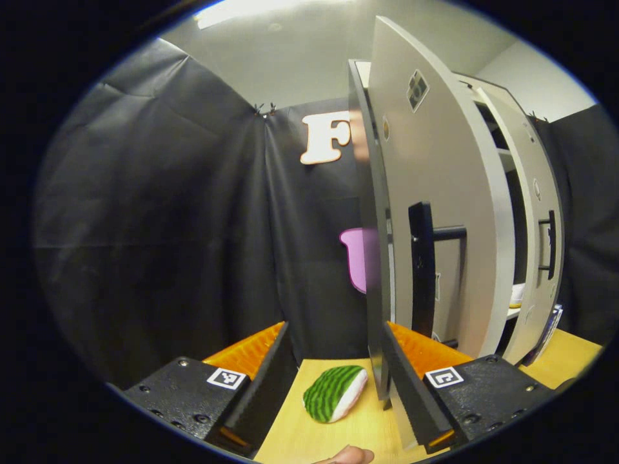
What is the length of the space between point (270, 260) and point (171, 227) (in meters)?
0.444

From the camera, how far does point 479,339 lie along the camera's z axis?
72mm

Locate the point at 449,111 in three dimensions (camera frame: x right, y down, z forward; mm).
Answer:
(87, -90, 87)

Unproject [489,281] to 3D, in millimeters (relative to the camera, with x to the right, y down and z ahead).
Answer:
(92, 30, 73)

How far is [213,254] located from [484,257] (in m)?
0.571

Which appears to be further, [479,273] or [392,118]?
[392,118]

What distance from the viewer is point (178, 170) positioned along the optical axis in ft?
1.289

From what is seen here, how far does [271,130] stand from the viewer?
0.862m

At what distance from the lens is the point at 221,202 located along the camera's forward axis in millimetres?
572

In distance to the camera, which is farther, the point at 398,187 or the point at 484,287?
the point at 398,187

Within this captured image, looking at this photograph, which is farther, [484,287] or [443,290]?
[443,290]

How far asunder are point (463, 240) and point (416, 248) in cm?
3.2

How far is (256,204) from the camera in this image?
75.7 centimetres

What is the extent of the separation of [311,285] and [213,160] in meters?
0.605

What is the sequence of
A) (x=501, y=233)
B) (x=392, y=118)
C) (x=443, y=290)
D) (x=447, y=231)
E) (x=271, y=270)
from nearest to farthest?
(x=501, y=233) → (x=447, y=231) → (x=443, y=290) → (x=392, y=118) → (x=271, y=270)

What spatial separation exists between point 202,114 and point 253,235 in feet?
1.635

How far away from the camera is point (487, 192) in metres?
0.074

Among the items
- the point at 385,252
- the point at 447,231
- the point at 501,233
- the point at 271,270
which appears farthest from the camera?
the point at 271,270

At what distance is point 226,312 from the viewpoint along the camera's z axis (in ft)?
1.749

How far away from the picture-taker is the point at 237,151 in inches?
25.73

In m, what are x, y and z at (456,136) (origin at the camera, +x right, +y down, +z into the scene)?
(0.088, -0.068, 0.089)

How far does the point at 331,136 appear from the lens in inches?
29.51

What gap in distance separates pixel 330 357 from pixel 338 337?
0.140m
